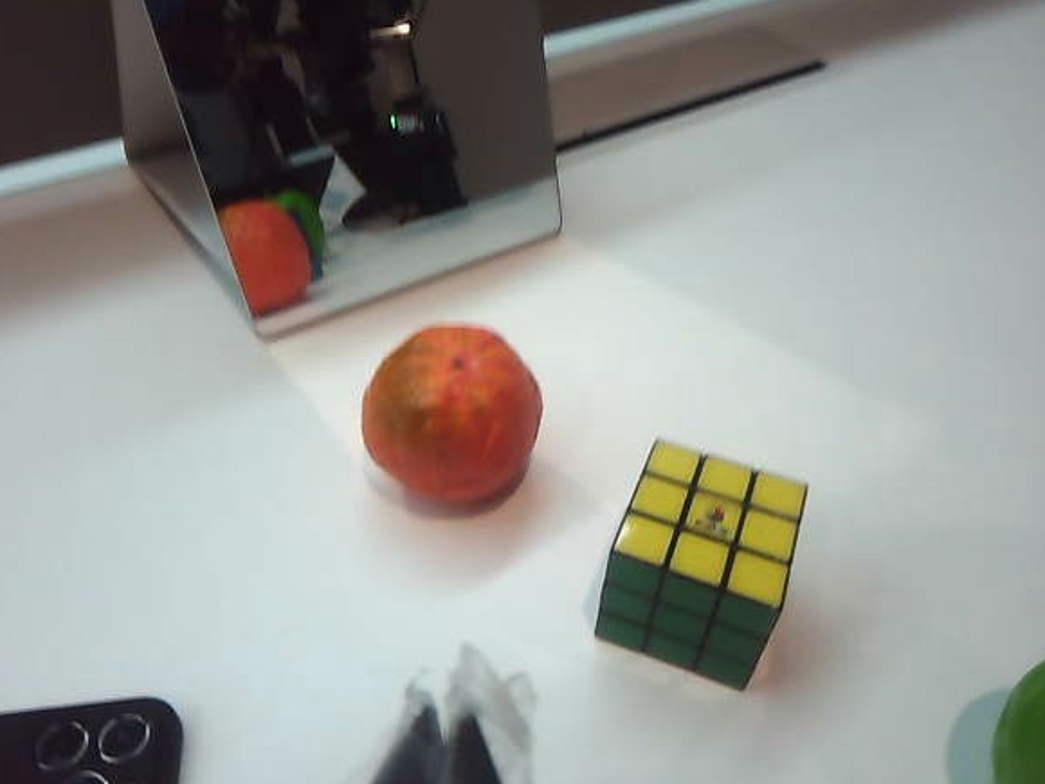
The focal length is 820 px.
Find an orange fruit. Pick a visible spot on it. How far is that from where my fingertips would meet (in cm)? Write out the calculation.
Where the fingertips would meet: pixel (443, 745), depth ≈ 9.5 cm
Orange fruit: pixel (449, 417), depth ≈ 30.8 cm
Forward = object depth − fingertip depth = 30.8 − 9.5 = 21.3 cm
Right of the fingertips ≈ -1.9 cm
Down from the fingertips ≈ -3.8 cm
Total distance = √(forward² + right² + down²) = √(21.3² + (-1.9)² + (-3.8)²) = 21.7 cm
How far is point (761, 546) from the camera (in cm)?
27.5
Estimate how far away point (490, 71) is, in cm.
43.5
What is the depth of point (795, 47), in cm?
71.6
